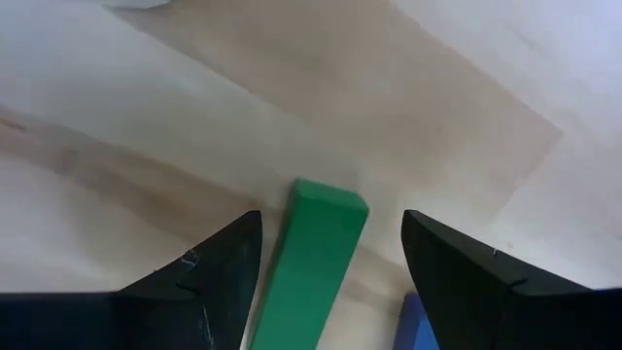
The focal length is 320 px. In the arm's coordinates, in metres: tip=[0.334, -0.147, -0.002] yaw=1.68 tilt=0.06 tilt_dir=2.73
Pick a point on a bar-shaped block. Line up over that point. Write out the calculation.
Bar-shaped block: at (316, 257)
Going straight down, the gripper lands at: (339, 226)
Error right in the image ~ -0.008 m
Error up in the image ~ -0.009 m
Image right, in the arm's axes = (cos(yaw), sin(yaw)) = (cos(1.68), sin(1.68)) = (-0.109, 0.994)
Image up, in the arm's axes = (-sin(yaw), cos(yaw)) = (-0.994, -0.109)
Move = error right * image right + error up * image up = -0.008 * (-0.109, 0.994) + (-0.009) * (-0.994, -0.109) = (0.010, -0.007) m
Goal = tip + move = (0.334, -0.147) + (0.010, -0.007) = (0.344, -0.154) m
Distance to move = sqrt(0.010**2 + (-0.007)**2) = 0.012 m
Lined up before the move (within 0.02 m)? 0.012 < 0.02, so yes
